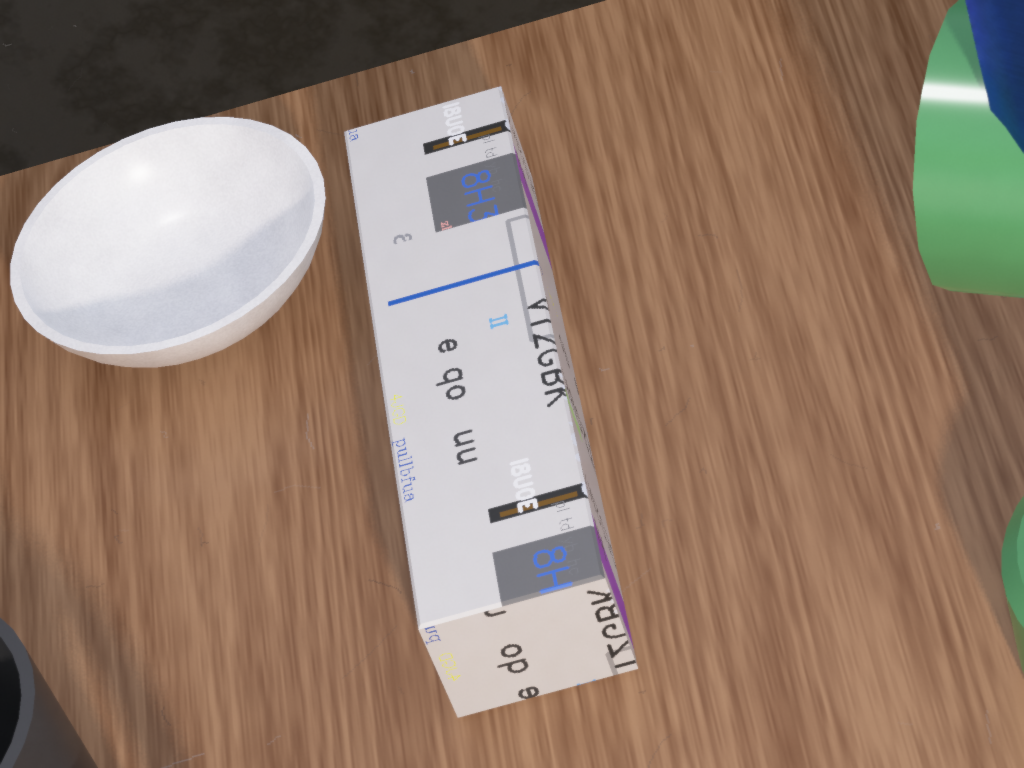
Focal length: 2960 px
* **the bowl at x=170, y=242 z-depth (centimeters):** 84.8
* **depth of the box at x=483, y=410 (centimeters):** 72.6
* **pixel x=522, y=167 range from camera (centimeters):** 80.2
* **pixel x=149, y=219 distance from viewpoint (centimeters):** 85.1
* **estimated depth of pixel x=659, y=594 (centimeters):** 72.1
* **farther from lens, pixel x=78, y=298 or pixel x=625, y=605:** pixel x=78, y=298
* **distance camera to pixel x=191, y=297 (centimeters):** 83.0
